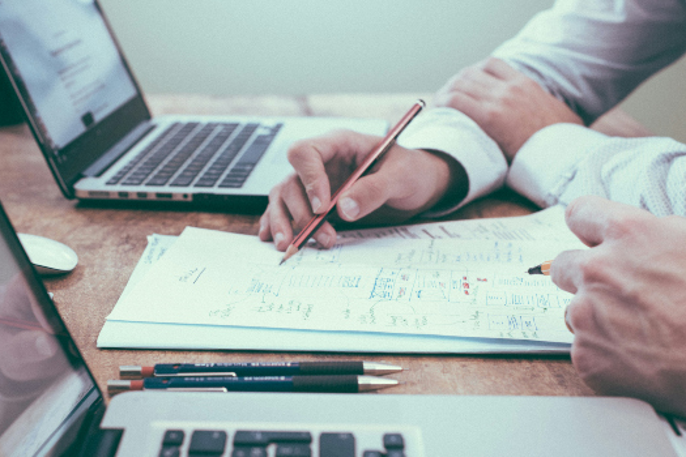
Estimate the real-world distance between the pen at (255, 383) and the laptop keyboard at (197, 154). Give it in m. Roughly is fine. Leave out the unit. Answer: 0.32
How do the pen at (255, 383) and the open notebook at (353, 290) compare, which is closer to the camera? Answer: pen
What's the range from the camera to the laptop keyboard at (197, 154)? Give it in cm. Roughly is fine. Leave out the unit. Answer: 59
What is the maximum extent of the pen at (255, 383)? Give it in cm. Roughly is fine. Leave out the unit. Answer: 14
